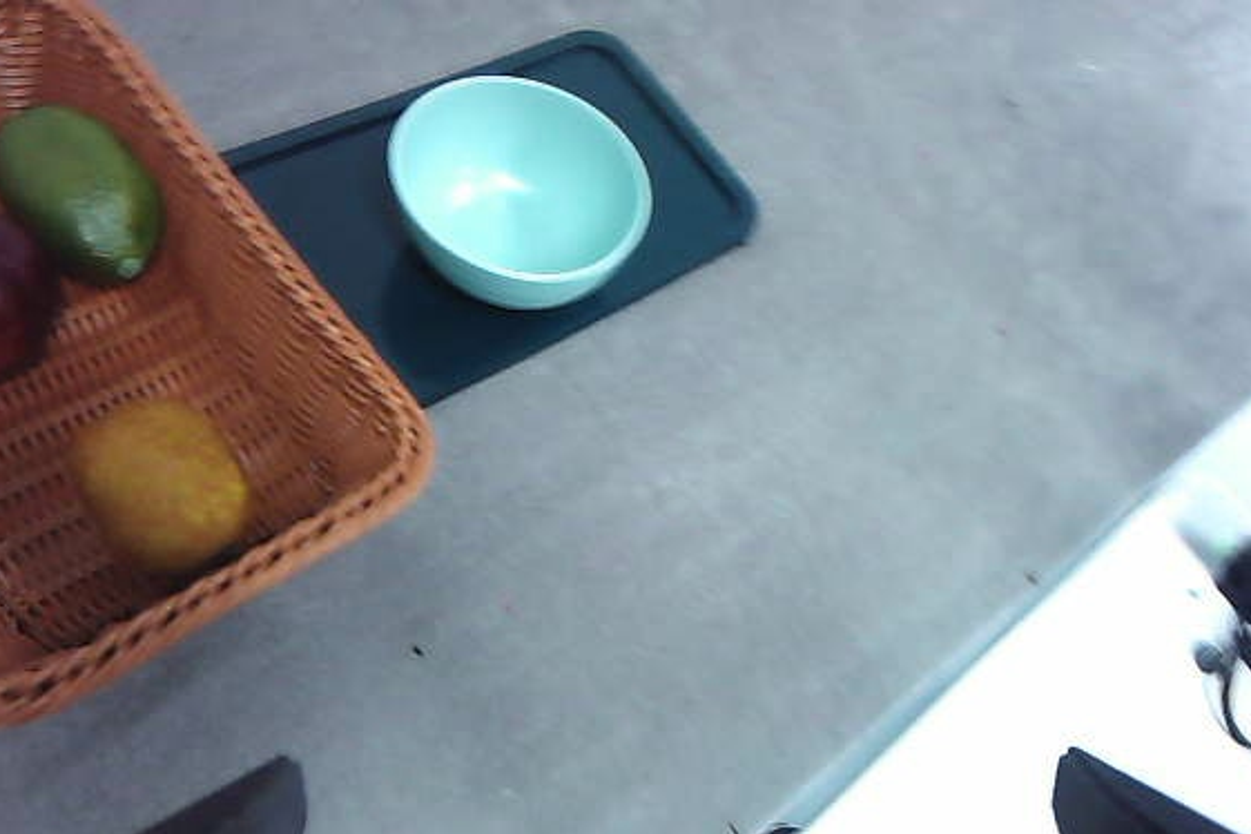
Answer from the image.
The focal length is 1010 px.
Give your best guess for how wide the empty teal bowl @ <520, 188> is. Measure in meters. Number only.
0.122
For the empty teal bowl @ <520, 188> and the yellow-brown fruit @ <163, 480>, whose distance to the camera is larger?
empty teal bowl
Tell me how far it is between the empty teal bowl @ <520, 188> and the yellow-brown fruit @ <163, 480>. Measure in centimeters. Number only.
25.2
